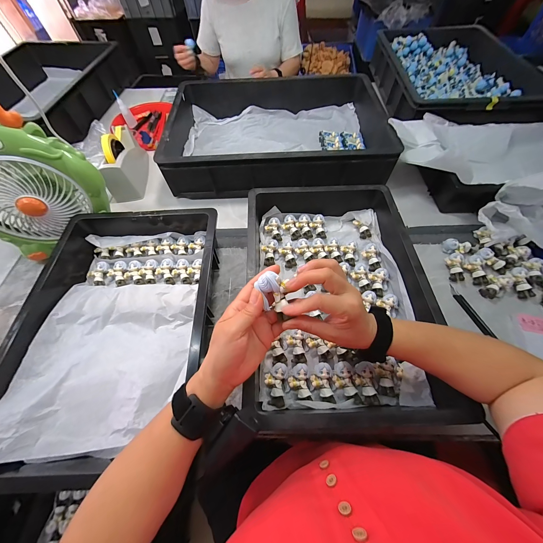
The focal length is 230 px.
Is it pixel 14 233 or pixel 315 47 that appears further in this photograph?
pixel 315 47

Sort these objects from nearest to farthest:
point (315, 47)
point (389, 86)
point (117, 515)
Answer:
point (117, 515)
point (389, 86)
point (315, 47)

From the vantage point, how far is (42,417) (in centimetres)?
32.8

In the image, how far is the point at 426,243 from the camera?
525mm

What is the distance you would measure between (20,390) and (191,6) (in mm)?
2149

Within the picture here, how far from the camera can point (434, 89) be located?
71.2 centimetres

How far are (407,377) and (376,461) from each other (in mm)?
172

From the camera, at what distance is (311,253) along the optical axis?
0.501 metres

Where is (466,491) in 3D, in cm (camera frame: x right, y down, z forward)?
(15.9, 18.0, 18.7)

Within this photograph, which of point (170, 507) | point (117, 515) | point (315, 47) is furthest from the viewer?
point (315, 47)

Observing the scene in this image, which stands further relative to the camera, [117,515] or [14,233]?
[14,233]

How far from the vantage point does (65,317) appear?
1.350 feet

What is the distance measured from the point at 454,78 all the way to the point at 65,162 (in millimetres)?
1094

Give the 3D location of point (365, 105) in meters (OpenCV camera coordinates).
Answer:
(0.273, -0.480, 0.660)

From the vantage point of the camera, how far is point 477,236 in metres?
0.502

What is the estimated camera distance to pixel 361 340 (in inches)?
10.63

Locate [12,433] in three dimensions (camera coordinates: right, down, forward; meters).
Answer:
(-0.353, 0.221, 0.311)

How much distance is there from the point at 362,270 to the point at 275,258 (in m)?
0.187

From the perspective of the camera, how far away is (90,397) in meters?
0.343

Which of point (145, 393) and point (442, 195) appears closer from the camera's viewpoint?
point (145, 393)

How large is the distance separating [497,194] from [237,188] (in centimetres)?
57.5

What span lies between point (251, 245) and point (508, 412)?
0.408 meters

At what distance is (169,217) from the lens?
1.810 ft
